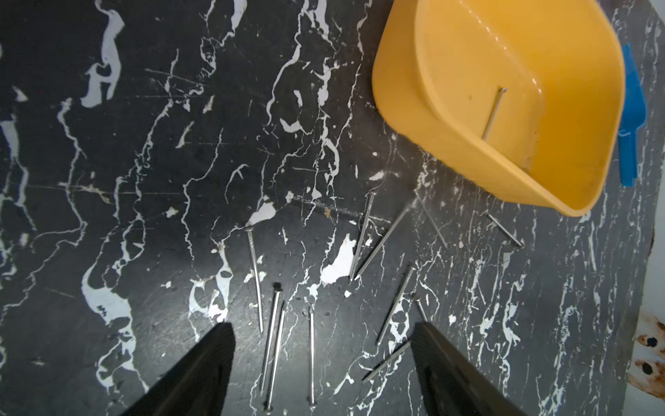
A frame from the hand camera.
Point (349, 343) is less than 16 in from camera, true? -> Yes.
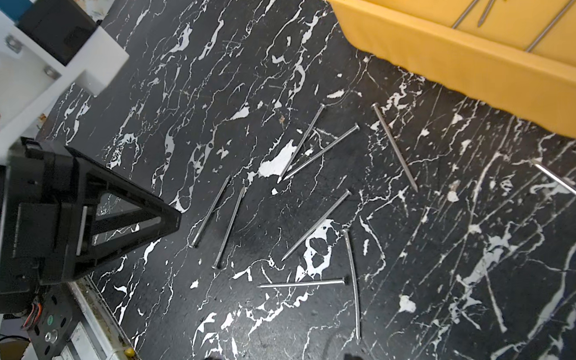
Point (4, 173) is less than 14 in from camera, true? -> Yes.
